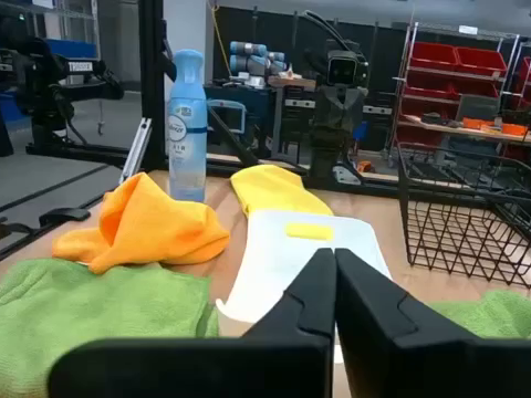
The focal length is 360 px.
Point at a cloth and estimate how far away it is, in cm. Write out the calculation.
Pixel: (156, 228)
Opposite edges: (133, 176), (143, 263)
Apparent size = √((143 − 133)² + (263 − 176)²) = 88 px
Physical size ≈ 10.1 cm
Distance = focal length × physical size / apparent size = 360 × 10.1 / 88 = 41.3 cm
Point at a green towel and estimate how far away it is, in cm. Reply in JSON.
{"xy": [58, 307], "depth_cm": 31.3}
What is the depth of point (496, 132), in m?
2.861
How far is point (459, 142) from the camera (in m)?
3.342
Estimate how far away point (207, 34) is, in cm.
396.8
